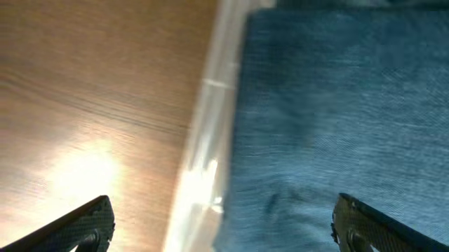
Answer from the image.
Lining up with the container near (197, 210) — what's the left/right and up/down move for the gripper (metres)?
Approximately 0.034 m left and 0.150 m down.
Tell me whether the dark blue jeans near (342, 128) is left or right of the end effector.
Right, I think.
In the approach direction, what's the distance between the fingertips and the container near (197, 210) (metres)?
Still 0.141 m.
Depth estimate for the dark blue jeans near (342, 128), please. In metres, please.
Close to 0.228 m.
